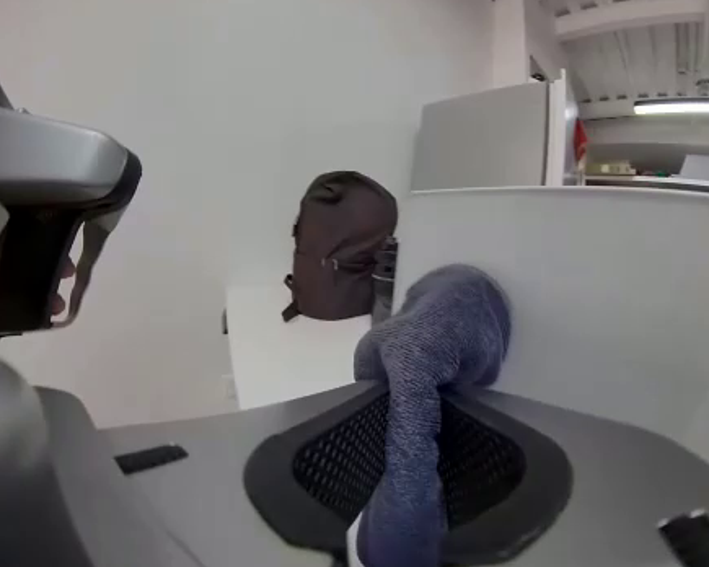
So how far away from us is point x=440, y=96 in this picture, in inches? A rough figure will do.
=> About 36 inches.
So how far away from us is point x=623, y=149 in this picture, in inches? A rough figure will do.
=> About 66 inches.
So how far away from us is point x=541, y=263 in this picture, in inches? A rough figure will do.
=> About 3 inches.
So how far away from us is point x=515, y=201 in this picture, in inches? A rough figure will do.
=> About 4 inches.
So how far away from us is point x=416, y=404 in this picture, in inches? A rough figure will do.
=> About 3 inches.
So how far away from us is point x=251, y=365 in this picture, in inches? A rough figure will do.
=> About 16 inches.
